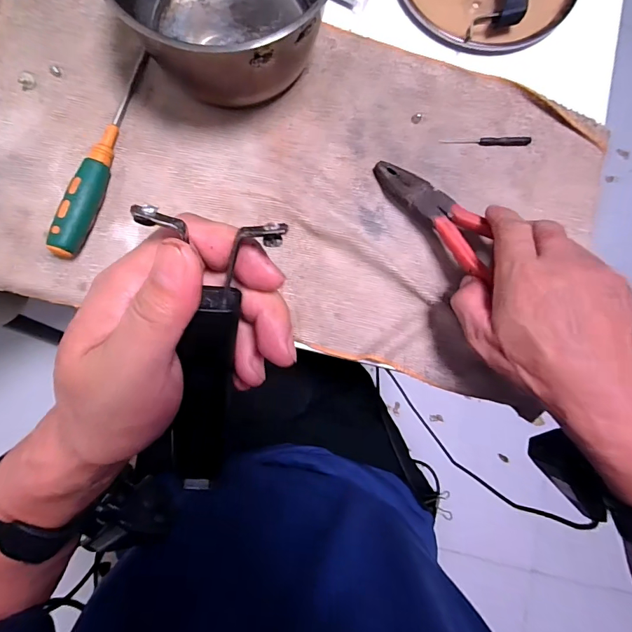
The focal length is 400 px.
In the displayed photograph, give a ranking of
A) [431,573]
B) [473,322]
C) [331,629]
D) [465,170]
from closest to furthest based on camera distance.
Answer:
[331,629] → [473,322] → [431,573] → [465,170]

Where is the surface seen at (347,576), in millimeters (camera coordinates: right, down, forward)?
(20, 177, 297)

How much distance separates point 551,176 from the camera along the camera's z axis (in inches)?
14.99

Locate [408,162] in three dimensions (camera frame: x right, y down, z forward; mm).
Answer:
(83, -142, 364)

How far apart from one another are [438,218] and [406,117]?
10.8 centimetres

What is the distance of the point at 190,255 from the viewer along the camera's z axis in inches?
5.67

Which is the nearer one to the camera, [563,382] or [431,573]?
[563,382]

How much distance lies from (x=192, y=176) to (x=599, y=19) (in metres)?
0.41

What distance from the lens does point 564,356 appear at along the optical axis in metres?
0.27

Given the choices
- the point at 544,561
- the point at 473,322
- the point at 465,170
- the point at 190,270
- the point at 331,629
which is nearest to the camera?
the point at 190,270

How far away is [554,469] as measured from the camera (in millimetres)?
337

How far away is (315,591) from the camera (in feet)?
0.90

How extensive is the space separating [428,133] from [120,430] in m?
0.35

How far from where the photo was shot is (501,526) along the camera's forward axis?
3.926 feet

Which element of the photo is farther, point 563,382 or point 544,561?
point 544,561

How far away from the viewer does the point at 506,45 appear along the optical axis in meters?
0.37

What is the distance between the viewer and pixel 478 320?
29.9 centimetres

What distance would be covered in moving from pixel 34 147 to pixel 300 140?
241 millimetres

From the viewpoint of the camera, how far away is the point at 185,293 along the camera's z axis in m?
0.15

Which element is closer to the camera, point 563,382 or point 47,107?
point 563,382

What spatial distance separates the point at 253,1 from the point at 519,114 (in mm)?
272

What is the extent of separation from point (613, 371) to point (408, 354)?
0.14 meters

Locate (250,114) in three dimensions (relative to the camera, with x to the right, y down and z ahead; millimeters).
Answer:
(-61, -188, 352)
